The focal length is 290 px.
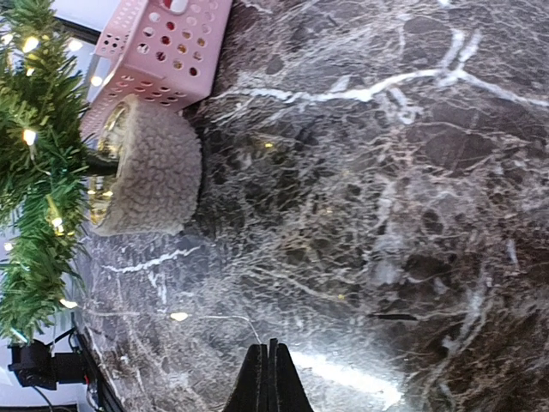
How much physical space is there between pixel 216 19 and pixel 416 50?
18.2 centimetres

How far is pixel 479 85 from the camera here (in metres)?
0.091

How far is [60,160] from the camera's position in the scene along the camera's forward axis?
0.496 feet

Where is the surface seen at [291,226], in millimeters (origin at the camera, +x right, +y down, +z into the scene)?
(13, 10, 152)

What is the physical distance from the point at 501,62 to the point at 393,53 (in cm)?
5.3

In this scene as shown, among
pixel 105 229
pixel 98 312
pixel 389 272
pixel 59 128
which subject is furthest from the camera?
pixel 98 312

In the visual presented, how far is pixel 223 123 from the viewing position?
0.689ft

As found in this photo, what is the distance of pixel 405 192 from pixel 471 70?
0.062m

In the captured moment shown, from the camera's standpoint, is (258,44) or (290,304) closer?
(290,304)

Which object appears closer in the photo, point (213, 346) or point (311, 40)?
point (311, 40)

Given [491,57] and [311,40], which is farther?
[311,40]

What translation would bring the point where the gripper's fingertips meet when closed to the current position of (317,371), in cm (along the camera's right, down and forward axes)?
(2.4, 2.7, 3.2)

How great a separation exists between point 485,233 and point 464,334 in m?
0.038

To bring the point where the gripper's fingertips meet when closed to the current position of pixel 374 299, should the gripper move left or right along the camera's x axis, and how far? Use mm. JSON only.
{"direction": "right", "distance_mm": 45}

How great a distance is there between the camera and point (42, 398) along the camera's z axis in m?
0.498

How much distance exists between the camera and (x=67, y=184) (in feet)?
0.502

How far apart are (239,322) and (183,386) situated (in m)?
0.100

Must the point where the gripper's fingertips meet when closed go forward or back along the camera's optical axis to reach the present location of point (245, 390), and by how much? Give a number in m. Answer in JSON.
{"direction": "back", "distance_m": 0.029}

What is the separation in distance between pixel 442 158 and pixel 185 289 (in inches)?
7.58

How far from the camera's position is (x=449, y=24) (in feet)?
0.327

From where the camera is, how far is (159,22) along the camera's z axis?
17.9 cm

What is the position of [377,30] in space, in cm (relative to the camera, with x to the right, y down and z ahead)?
(5.8, -9.2, 12.8)

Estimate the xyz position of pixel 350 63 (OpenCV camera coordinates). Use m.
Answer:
(0.044, -0.075, 0.138)

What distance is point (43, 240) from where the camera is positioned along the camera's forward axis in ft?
0.441

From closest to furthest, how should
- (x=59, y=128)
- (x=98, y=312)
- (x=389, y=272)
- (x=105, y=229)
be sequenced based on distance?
1. (x=389, y=272)
2. (x=59, y=128)
3. (x=105, y=229)
4. (x=98, y=312)

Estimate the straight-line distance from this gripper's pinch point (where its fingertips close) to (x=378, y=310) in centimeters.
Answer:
5.0

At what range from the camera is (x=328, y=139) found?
14.3 cm
